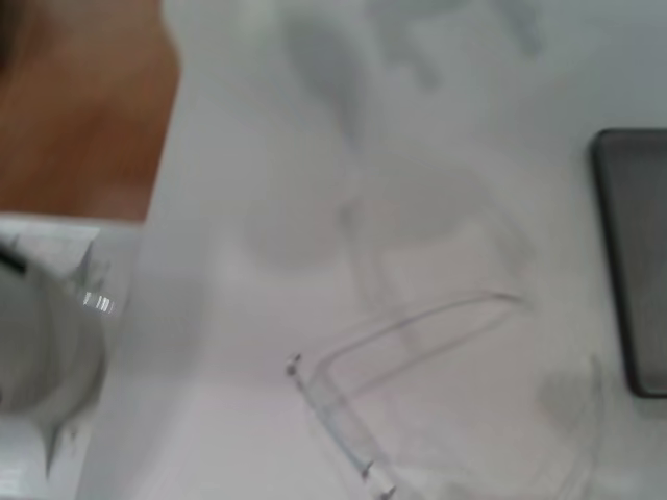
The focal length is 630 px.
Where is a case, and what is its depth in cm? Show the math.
Position in the image: (633, 260)
Opposite edges: (627, 128), (627, 383)
Size in pixels = 383 - 128 = 255 px
True size ~ 15.8 cm
Distance = focal length * true size / size in pixels = 630 * 15.8 / 255 = 39.0 cm
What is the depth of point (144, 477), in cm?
34.4
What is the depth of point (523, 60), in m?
0.419
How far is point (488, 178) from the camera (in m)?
0.398
